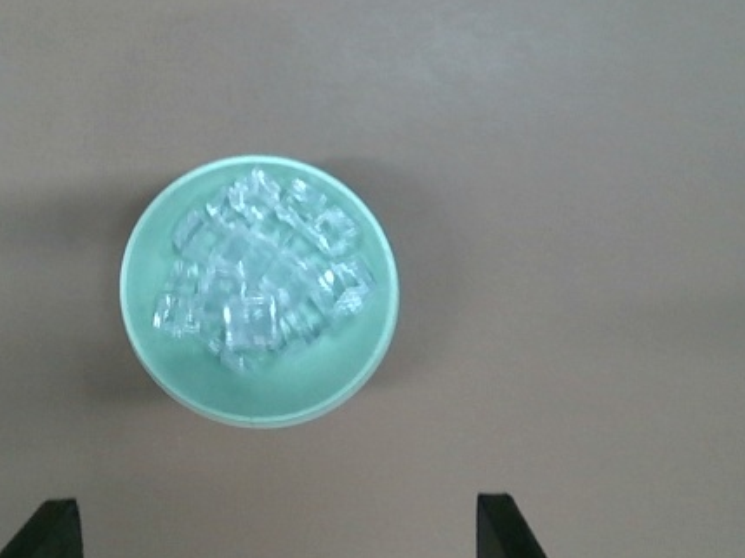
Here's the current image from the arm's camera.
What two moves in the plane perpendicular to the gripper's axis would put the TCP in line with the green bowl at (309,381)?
right: 0.6 cm and down: 2.2 cm
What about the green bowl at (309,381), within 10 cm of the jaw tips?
no
